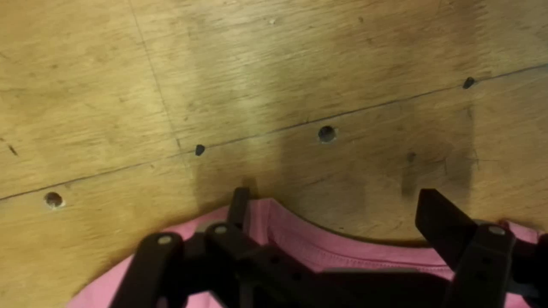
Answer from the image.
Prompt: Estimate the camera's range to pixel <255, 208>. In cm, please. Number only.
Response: 17.3

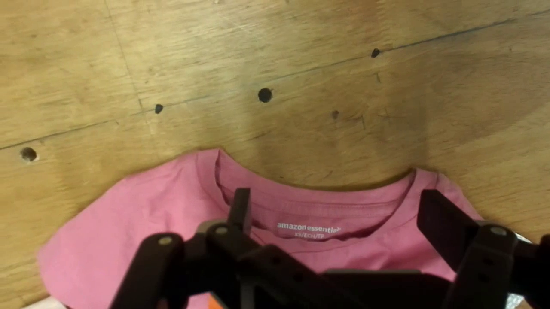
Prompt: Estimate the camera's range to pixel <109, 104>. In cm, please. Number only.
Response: 20.2

